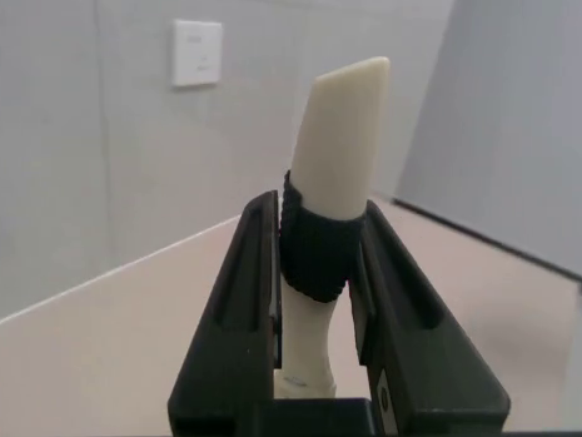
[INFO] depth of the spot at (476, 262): 0.81 m
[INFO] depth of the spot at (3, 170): 0.42 m
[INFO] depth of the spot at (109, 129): 0.50 m
